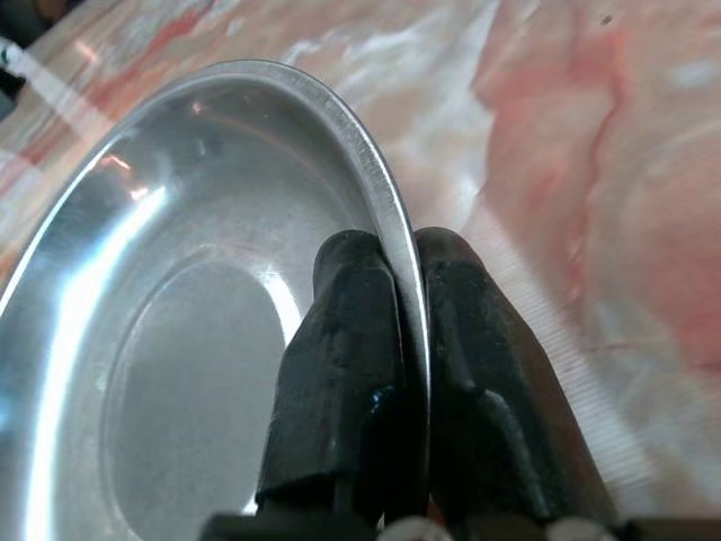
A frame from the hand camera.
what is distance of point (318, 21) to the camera about 27.5 centimetres
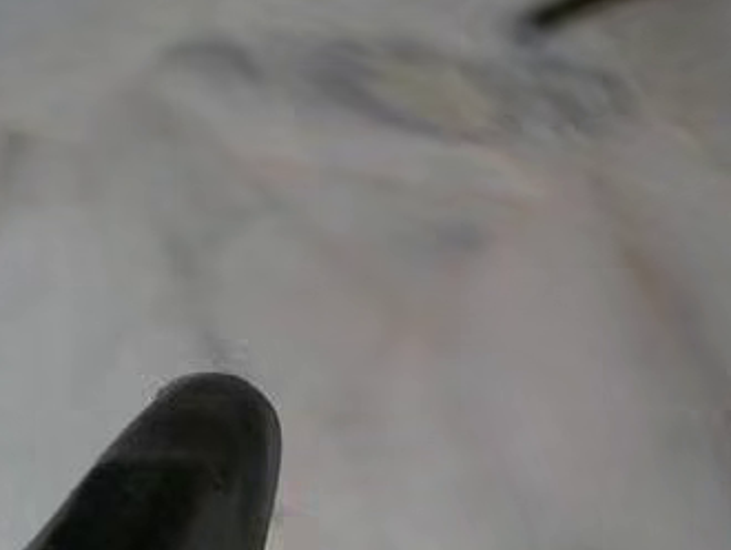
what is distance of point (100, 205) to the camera about 82.4 centimetres
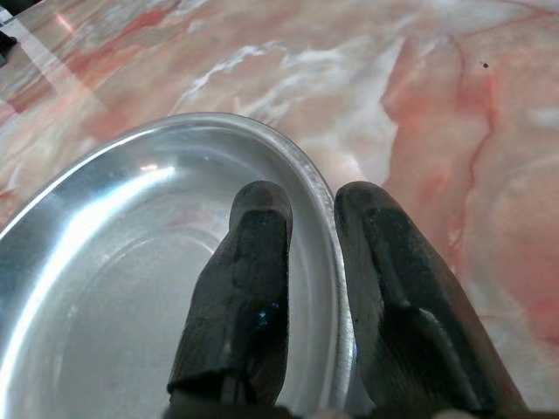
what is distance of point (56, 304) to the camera about 18.5 centimetres
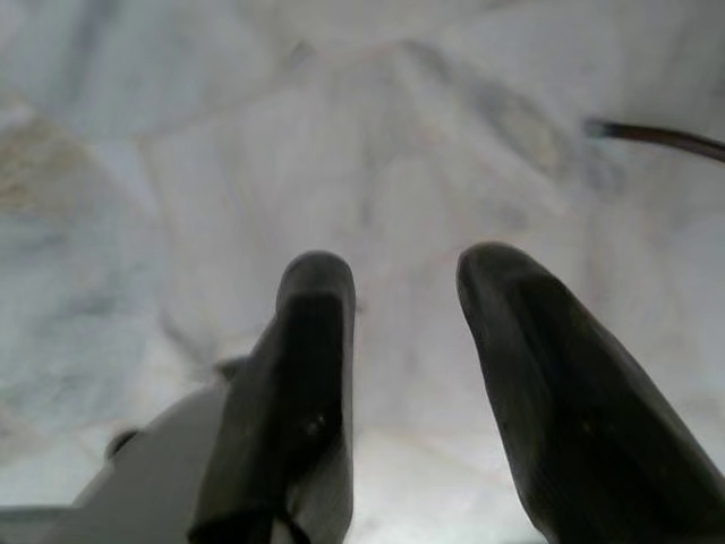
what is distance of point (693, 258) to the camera about 73.7 centimetres
